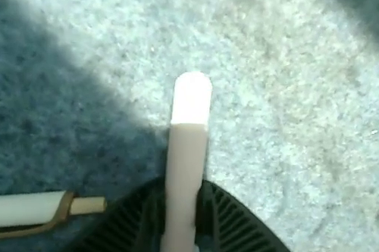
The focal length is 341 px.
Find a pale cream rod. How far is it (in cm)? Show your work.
Position in the image: (190, 118)
Edge pixels: (165, 188), (197, 191)
Size in the image = √((197 − 165)² + (191 − 188)²) = 32 px
Actual size ≈ 1.1 cm
Depth = focal length × actual size ÷ size in the image = 341 × 1.1 ÷ 32 = 11.7 cm
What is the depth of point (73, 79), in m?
0.106
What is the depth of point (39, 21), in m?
0.101
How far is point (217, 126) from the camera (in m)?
0.112
